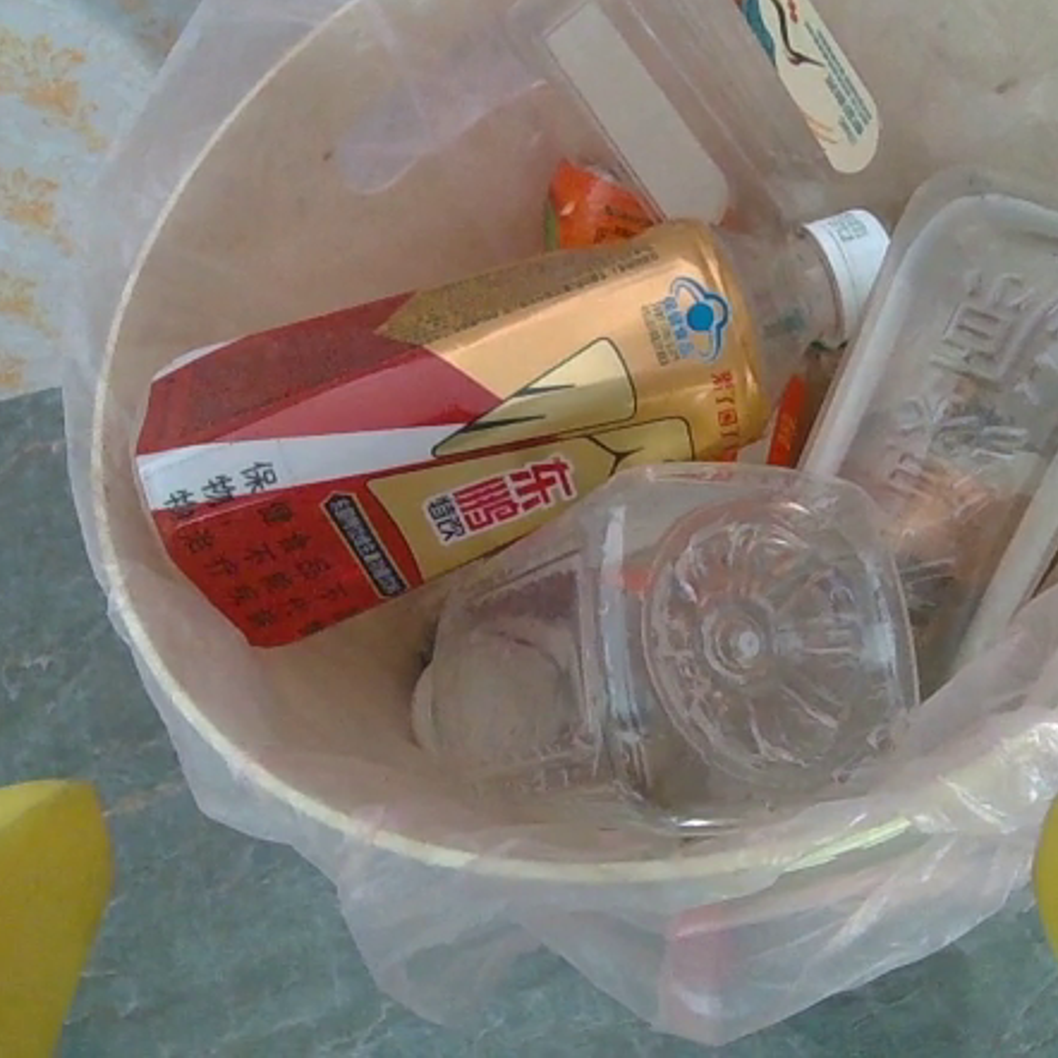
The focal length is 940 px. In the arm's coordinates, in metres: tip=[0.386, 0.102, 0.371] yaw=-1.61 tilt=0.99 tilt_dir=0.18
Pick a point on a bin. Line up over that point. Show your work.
Bin: pixel (1035, 41)
Going straight down, the gripper lands at: (693, 884)
Offset right in the image ≈ 0.094 m
Offset up in the image ≈ 0.194 m
Image right, in the arm's axes = (cos(yaw), sin(yaw)) = (cos(-1.61), sin(-1.61)) = (-0.039, -0.999)
Image up, in the arm's axes = (-sin(yaw), cos(yaw)) = (0.999, -0.039)
Move = offset right × image right + offset up × image up = 0.094 × (-0.039, -0.999) + 0.194 × (0.999, -0.039) = (0.190, -0.101) m
Target = tip + move = (0.386, 0.102) + (0.190, -0.101) = (0.576, 0.001) m
Distance to move = √(0.190² + (-0.101)²) = 0.215 m
Lined up already (within 0.02 m)? 0.215 ≥ 0.02, so no
